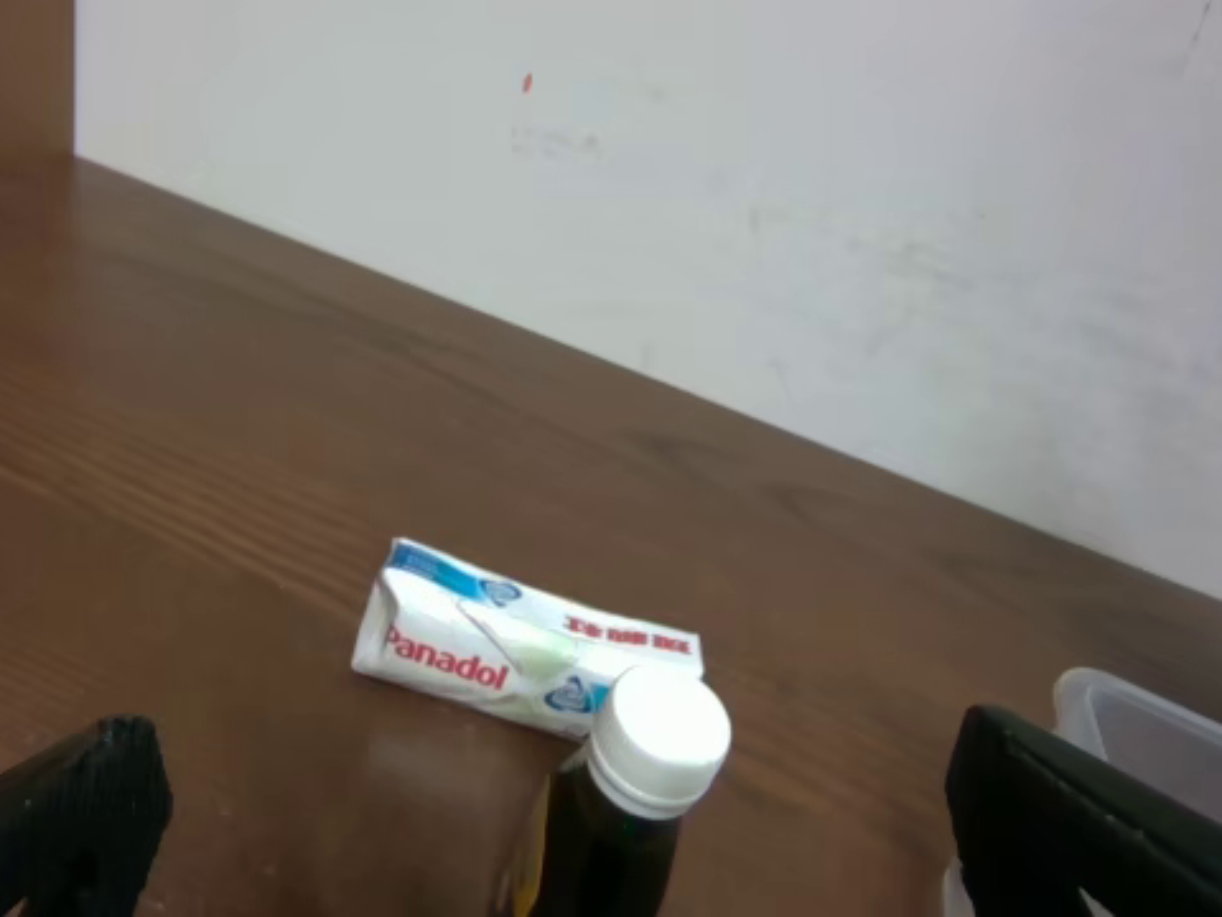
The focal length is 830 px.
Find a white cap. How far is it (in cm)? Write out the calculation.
Pixel: (635, 775)
Opposite edges: (624, 811), (692, 674)
Apparent size = √((692 − 624)² + (811 − 674)²) = 153 px
Real size ≈ 3.5 cm
Depth = focal length × real size ÷ apparent size = 830 × 3.5 ÷ 153 = 19.0 cm
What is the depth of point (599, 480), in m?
0.487
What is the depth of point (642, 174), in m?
0.569
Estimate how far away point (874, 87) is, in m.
0.508
